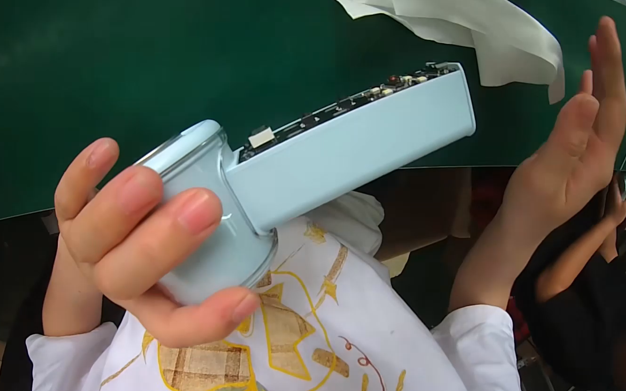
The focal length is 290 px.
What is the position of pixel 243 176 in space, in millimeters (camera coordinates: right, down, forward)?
(-23, -6, 95)

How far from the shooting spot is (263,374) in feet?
0.496

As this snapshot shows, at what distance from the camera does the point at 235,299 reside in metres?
0.088

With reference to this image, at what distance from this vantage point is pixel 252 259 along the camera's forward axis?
0.101 meters

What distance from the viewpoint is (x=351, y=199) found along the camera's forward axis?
13.45 inches

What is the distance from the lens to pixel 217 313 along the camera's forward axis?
0.280 ft

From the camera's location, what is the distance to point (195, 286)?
88mm

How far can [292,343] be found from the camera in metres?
0.167

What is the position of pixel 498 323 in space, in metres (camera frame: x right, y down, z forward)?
(0.194, 0.126, 0.230)

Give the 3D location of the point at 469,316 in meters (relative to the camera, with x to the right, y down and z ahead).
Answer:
(0.162, 0.119, 0.245)

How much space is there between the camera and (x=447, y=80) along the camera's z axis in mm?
96

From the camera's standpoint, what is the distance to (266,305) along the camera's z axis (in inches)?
7.52
